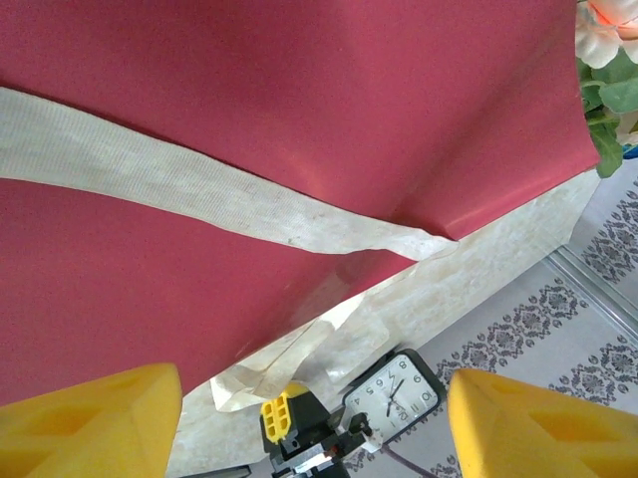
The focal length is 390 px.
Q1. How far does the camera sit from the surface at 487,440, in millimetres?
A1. ~75 mm.

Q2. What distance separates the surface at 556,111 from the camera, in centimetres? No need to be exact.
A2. ~18 cm.

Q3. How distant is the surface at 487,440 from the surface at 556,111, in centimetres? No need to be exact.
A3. ~17 cm.

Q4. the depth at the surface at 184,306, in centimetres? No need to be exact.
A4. ~18 cm.

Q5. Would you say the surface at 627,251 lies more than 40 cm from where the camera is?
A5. Yes.

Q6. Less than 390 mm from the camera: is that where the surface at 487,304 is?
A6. No.

